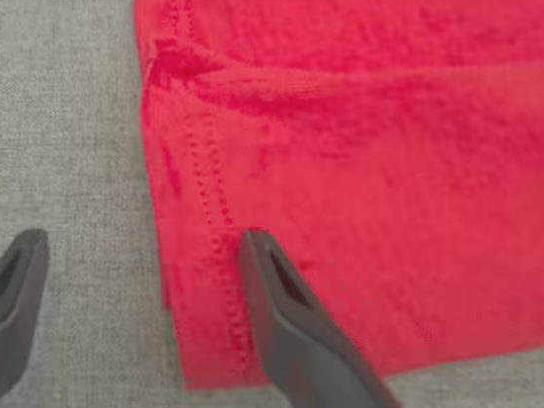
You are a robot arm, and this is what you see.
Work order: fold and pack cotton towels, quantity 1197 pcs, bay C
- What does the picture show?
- A red piece of fabric with a stitched edge lies on a grey woven surface, with dark gripper fingers in the foreground.
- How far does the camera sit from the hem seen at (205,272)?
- 0.117 m
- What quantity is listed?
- 1197 pcs
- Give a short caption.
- Gripper over red stitched fabric
